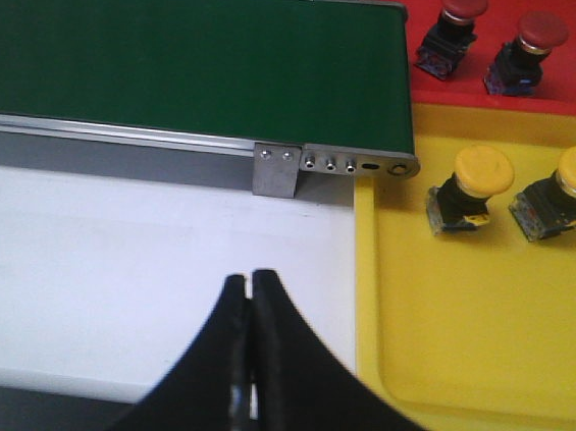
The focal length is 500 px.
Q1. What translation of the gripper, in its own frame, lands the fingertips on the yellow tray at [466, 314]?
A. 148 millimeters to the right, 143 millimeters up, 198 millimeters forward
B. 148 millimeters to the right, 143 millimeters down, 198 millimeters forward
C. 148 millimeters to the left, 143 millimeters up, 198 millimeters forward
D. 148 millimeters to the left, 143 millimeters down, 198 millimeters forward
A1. B

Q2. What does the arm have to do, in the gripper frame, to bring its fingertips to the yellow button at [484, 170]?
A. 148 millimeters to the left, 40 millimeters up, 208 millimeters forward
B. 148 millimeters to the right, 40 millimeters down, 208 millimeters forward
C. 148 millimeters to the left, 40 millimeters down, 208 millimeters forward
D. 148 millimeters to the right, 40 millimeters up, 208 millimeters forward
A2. B

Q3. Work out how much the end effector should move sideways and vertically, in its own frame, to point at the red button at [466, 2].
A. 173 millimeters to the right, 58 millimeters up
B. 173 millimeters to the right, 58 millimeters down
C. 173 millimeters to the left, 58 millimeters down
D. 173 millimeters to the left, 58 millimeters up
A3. A

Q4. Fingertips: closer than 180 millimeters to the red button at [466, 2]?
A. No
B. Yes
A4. A

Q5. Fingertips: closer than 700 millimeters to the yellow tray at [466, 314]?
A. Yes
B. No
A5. A

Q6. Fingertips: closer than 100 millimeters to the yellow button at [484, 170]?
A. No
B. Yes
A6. A

